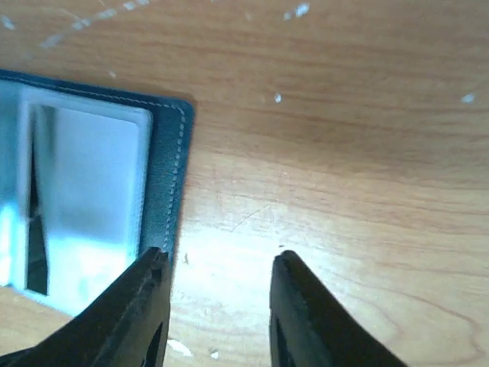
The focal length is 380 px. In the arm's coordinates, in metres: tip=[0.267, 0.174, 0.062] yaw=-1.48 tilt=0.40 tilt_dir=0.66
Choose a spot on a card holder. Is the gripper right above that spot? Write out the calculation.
Card holder: at (83, 195)
Where the gripper would land: (256, 198)
Gap right in the picture ~ -0.068 m
Gap up in the picture ~ 0.001 m
Picture right, in the arm's axes = (cos(yaw), sin(yaw)) = (cos(-1.48), sin(-1.48)) = (0.091, -0.996)
Picture up, in the arm's axes = (-sin(yaw), cos(yaw)) = (0.996, 0.091)
Move = gap right * picture right + gap up * picture up = -0.068 * (0.091, -0.996) + 0.001 * (0.996, 0.091) = (-0.005, 0.068) m
New position = tip + move = (0.267, 0.174) + (-0.005, 0.068) = (0.262, 0.242) m
Length of the move = sqrt((-0.005)**2 + 0.068**2) = 0.068 m
Lined up (within 0.02 m)? 0.068 >= 0.02, so no
